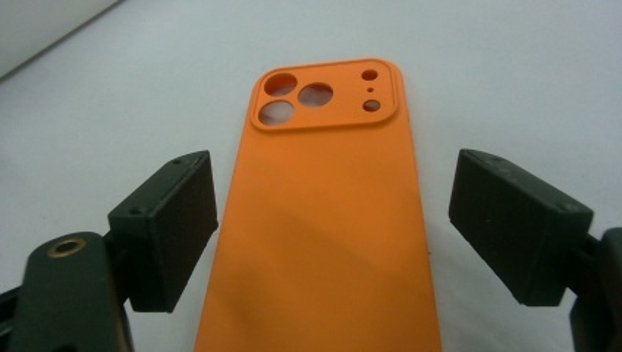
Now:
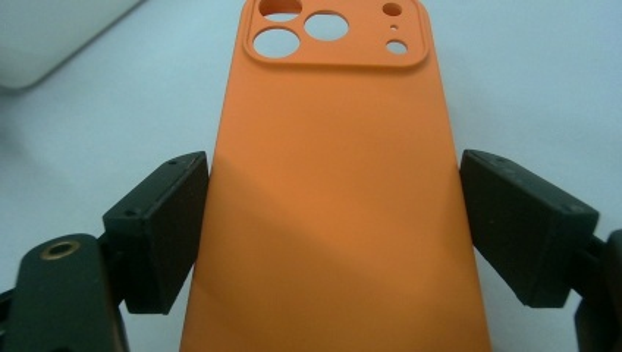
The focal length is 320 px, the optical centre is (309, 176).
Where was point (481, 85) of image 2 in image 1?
[445, 75]
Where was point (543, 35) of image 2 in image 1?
[500, 32]
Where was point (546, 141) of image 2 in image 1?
[506, 123]
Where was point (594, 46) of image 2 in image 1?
[546, 40]
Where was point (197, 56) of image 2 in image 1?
[170, 53]
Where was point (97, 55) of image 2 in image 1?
[67, 53]
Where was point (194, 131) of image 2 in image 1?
[164, 122]
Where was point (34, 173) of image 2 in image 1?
out of view
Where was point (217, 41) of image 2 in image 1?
[191, 40]
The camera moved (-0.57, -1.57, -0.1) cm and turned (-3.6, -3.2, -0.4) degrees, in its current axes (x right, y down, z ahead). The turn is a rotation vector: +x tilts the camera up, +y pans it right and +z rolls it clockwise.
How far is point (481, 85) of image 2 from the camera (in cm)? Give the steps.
Match in image 1: (445, 75)
Lens distortion: small
Without the rotation = (445, 75) rotated by (3.6, 3.2, 0.4) degrees = (471, 50)
Shift in y = 50 - 85 = -35 px
Pixels from centre = 50 - 176 = -126 px
Depth = (focal length * move down - pixels from centre * move ahead) / shift = (320 * (-1.57) - (-126) * (-0.1)) / (-35) = (-502.4 - 12.6) / (-35) = -515 / (-35) = 14.7 cm
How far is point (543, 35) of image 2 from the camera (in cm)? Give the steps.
Match in image 1: (500, 32)
Lens distortion: small
Without the rotation = (500, 32) rotated by (3.6, 3.2, 0.4) degrees = (533, 3)
Shift in y = 3 - 35 = -32 px
Pixels from centre = 3 - 176 = -173 px
Depth = (focal length * move down - pixels from centre * move ahead) / shift = (320 * (-1.57) - (-173) * (-0.1)) / (-32) = (-502.4 - 17.3) / (-32) = -519.7 / (-32) = 16.2 cm
